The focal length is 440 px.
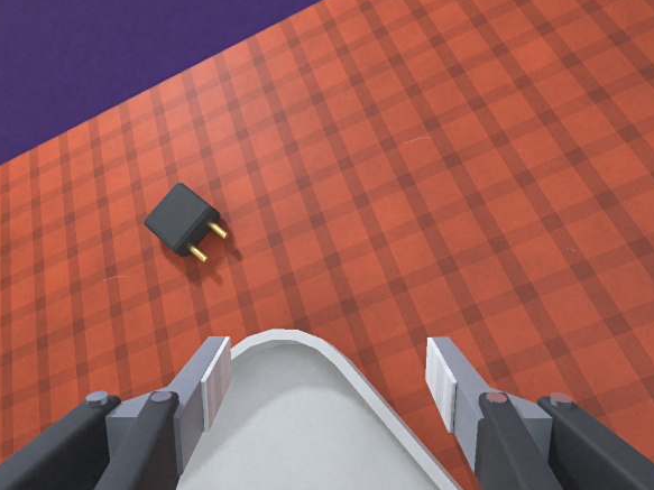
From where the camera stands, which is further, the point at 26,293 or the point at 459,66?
the point at 26,293

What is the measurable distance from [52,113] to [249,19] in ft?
2.661

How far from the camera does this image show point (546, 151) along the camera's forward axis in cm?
24.9

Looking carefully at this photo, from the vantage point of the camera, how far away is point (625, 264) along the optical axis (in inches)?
8.58

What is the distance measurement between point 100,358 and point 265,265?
0.122m

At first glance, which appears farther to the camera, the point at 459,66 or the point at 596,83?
the point at 459,66

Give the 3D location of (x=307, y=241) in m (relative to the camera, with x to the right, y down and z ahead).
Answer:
(-0.011, -0.002, 0.271)

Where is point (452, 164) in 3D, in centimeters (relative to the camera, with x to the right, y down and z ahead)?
(7.4, -4.8, 26.2)

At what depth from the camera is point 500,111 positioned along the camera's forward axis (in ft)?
0.872

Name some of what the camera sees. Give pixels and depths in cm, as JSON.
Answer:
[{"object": "plug", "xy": [184, 221], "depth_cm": 28.1}]

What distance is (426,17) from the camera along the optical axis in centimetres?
30.6

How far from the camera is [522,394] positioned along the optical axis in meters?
0.211

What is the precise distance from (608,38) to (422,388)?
0.231 m

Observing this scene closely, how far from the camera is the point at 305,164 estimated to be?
29.2 cm

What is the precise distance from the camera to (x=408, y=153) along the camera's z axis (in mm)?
273

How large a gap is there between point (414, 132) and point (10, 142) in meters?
1.870

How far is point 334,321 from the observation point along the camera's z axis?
0.249 m
